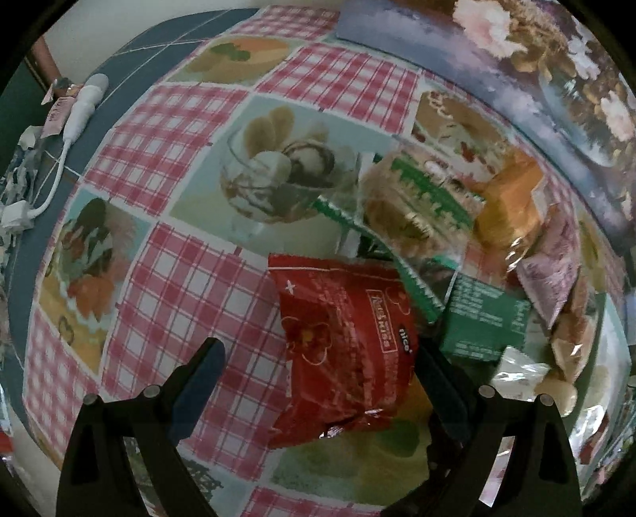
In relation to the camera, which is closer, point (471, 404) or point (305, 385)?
point (471, 404)

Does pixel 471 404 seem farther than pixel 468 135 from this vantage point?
No

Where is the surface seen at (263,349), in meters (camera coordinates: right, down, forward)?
(-0.027, 0.039, 0.119)

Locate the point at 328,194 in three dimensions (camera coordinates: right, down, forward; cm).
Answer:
(0.6, -4.6, 13.8)

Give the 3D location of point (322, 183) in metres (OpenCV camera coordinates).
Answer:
(0.003, -0.053, 0.139)

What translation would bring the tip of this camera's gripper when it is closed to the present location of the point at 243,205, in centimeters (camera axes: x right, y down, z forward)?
(-4.3, -7.4, 0.2)

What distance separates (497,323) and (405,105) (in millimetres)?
178

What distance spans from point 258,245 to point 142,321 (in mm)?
85

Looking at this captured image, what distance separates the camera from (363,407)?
0.271 ft

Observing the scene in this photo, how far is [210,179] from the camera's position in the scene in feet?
0.443

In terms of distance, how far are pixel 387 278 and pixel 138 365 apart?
0.148 m

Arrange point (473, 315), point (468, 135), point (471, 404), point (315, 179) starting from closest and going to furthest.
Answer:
point (471, 404) < point (473, 315) < point (315, 179) < point (468, 135)

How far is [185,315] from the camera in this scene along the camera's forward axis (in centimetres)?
11.9

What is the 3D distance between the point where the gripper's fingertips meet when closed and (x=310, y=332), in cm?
4.3

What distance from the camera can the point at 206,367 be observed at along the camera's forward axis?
3.37 inches

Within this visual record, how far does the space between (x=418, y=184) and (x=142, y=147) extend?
0.647 ft

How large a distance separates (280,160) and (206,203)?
53mm

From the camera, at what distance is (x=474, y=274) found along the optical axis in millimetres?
135

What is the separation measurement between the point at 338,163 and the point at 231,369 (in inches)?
5.34

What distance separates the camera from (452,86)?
178mm

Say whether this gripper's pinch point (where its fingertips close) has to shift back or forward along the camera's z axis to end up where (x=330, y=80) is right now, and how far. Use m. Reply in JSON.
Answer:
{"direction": "forward", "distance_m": 0.029}

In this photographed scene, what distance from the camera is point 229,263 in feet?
0.413

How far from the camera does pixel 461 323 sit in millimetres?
103

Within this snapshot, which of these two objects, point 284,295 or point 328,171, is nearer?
point 284,295

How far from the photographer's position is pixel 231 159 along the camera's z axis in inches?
5.46

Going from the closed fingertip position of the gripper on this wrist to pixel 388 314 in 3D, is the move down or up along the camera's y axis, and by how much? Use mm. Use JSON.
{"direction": "up", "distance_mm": 18}

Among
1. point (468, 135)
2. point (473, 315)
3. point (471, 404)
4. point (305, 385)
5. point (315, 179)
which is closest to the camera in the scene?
point (471, 404)
